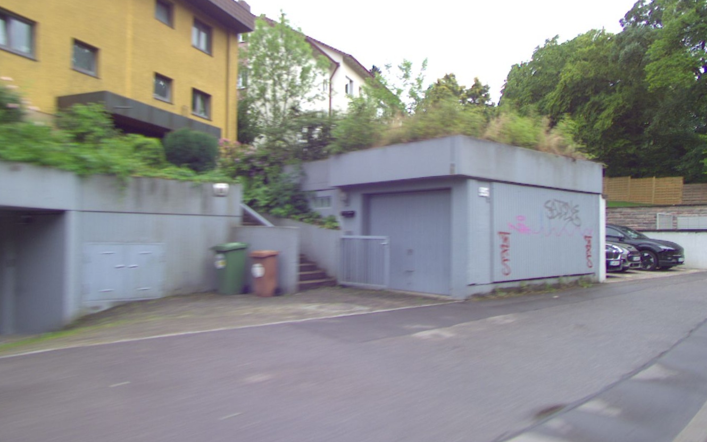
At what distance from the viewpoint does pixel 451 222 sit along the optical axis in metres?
11.1

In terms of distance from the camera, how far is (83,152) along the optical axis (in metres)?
9.83

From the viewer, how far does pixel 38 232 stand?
31.6 feet

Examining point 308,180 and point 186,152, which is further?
point 308,180

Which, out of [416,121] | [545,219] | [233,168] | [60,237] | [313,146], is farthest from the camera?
[233,168]

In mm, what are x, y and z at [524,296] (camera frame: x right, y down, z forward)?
(3370, 1444, 10797)

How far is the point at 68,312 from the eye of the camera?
9511 millimetres

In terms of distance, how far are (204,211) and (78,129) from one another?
301 cm

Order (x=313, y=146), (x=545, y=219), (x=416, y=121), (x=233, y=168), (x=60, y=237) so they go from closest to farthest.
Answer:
(x=60, y=237)
(x=416, y=121)
(x=545, y=219)
(x=313, y=146)
(x=233, y=168)

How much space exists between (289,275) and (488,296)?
397cm

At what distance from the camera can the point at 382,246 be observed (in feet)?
38.8

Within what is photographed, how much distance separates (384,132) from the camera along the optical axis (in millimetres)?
11748

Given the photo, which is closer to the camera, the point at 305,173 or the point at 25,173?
the point at 25,173

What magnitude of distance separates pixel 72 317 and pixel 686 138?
130 ft

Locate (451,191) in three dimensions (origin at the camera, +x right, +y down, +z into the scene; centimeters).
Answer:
(200, -58, 1110)

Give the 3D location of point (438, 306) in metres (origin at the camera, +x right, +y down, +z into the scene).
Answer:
(1.46, 1.42, 9.27)

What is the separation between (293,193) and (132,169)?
172 inches

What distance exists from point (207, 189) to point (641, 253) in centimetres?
1394

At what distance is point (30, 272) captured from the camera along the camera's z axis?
9.62 meters

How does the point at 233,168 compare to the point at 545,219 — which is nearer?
the point at 545,219

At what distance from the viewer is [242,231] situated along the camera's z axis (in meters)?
11.8

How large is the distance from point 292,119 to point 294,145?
31.4 inches

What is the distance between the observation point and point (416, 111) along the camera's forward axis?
1148 centimetres
